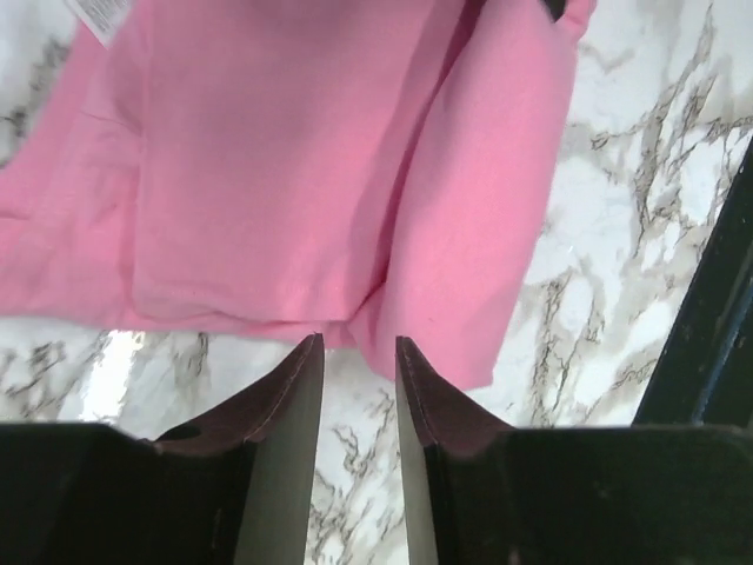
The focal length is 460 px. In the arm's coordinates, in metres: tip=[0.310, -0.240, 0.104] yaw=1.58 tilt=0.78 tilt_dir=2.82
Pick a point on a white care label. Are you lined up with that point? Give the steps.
White care label: at (98, 20)
Spot straight below the gripper: (320, 308)
Error right in the image ≈ -0.083 m
Error up in the image ≈ 0.117 m
Image right, in the arm's axes = (cos(yaw), sin(yaw)) = (cos(1.58), sin(1.58)) = (-0.009, 1.000)
Image up, in the arm's axes = (-sin(yaw), cos(yaw)) = (-1.000, -0.009)
Move = error right × image right + error up × image up = -0.083 × (-0.009, 1.000) + 0.117 × (-1.000, -0.009) = (-0.116, -0.084) m
Target = tip + move = (0.310, -0.240) + (-0.116, -0.084) = (0.194, -0.324) m
Length of the move = √((-0.116)² + (-0.084)²) = 0.143 m
Lined up (within 0.02 m)? 0.143 ≥ 0.02, so no
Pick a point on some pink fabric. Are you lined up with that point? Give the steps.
Pink fabric: at (284, 170)
Spot straight below the gripper: (320, 308)
Error right in the image ≈ -0.014 m
Error up in the image ≈ 0.062 m
Image right, in the arm's axes = (cos(yaw), sin(yaw)) = (cos(1.58), sin(1.58)) = (-0.009, 1.000)
Image up, in the arm's axes = (-sin(yaw), cos(yaw)) = (-1.000, -0.009)
Move = error right × image right + error up × image up = -0.014 × (-0.009, 1.000) + 0.062 × (-1.000, -0.009) = (-0.062, -0.015) m
Target = tip + move = (0.310, -0.240) + (-0.062, -0.015) = (0.248, -0.255) m
Length of the move = √((-0.062)² + (-0.015)²) = 0.064 m
Lined up (within 0.02 m)? 0.064 ≥ 0.02, so no
